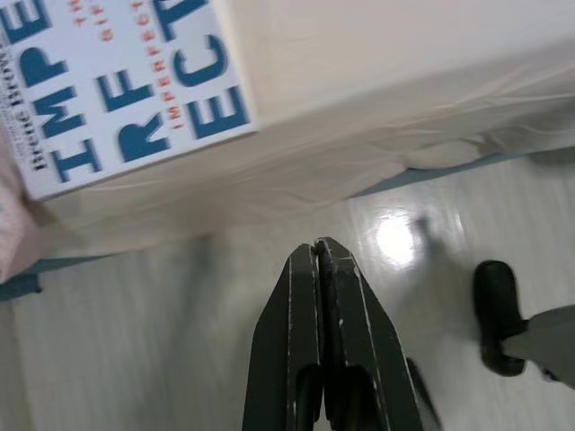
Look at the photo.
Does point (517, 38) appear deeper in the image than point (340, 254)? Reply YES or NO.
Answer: YES.
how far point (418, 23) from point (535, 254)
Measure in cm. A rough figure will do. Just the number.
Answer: 58
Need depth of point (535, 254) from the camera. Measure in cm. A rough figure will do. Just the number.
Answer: 63
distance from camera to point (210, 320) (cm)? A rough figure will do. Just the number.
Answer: 70
